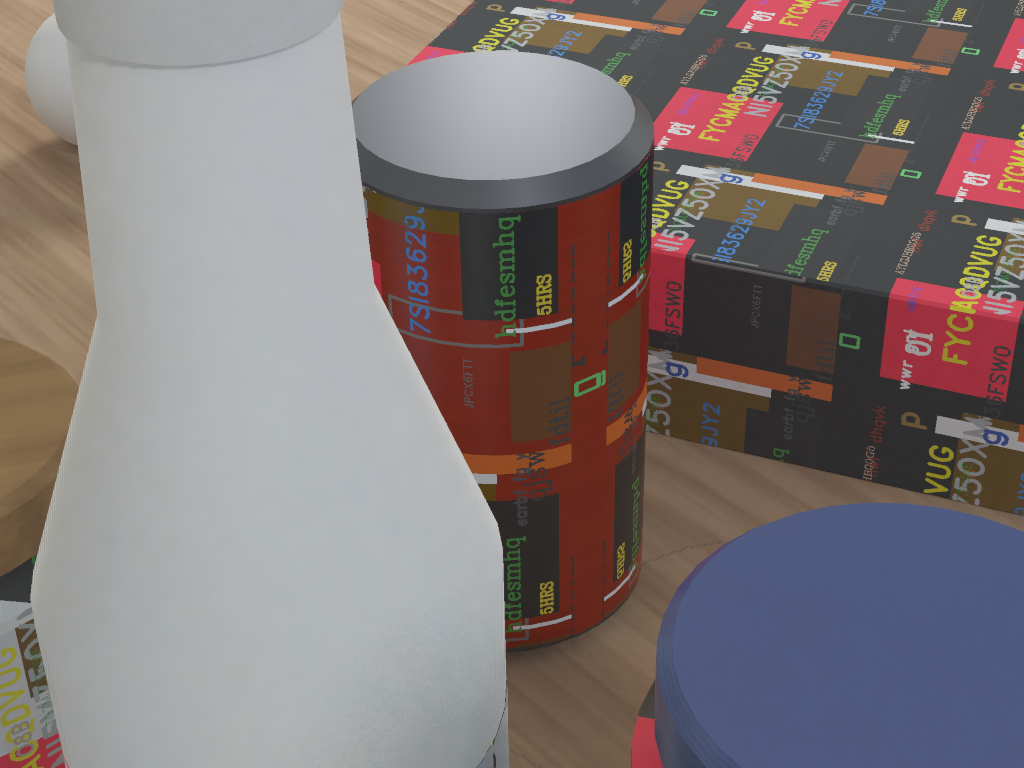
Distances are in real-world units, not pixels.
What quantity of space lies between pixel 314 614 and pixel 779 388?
272 millimetres

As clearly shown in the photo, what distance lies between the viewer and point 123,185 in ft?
0.63

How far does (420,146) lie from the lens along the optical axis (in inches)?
14.30

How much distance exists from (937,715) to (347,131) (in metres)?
0.10

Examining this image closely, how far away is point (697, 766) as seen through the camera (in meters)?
0.22

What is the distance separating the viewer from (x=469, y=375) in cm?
37.3

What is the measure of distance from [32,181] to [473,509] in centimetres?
41.8

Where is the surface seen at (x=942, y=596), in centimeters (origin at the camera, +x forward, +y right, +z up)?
(24.1, 5.6, -2.8)

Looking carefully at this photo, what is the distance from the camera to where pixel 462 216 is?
352mm

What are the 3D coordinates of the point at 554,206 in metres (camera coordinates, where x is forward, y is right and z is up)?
(0.353, 0.008, 0.034)

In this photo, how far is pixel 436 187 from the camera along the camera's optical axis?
0.35 metres

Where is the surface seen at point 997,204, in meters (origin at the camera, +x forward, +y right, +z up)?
(0.472, 0.124, 0.046)

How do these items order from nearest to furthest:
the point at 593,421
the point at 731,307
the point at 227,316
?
the point at 227,316 < the point at 593,421 < the point at 731,307

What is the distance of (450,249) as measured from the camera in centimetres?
35.7

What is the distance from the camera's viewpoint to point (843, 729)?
0.727 ft

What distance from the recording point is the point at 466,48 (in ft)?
1.82

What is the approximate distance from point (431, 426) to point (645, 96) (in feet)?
1.05

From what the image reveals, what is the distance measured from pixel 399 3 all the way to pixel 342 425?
54.0cm

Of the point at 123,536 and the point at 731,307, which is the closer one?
the point at 123,536

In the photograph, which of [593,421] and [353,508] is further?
[593,421]

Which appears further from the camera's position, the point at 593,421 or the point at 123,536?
the point at 593,421

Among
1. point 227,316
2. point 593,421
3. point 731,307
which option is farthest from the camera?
point 731,307

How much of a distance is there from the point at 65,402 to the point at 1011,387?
0.23 meters
